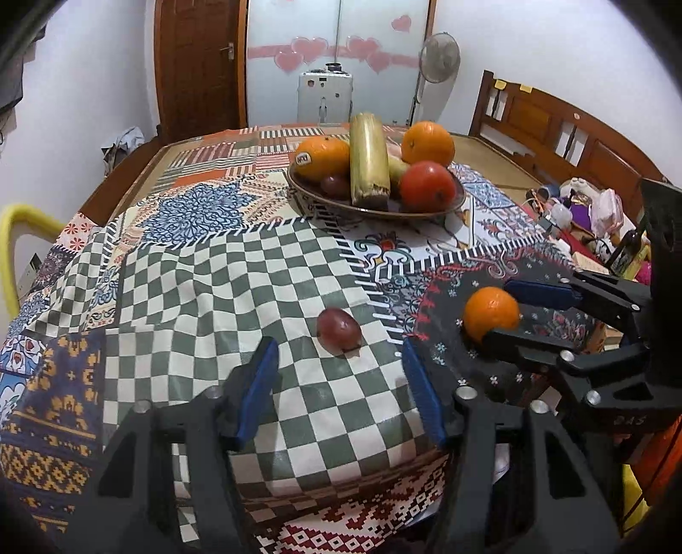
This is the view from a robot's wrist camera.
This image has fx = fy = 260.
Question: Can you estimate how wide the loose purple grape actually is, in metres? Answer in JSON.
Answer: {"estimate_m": 0.024}

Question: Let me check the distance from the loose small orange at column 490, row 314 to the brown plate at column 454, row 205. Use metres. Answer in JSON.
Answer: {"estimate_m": 0.134}

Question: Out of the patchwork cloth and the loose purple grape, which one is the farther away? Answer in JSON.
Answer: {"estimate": "patchwork cloth"}

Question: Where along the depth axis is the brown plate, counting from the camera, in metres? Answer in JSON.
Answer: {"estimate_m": 0.228}

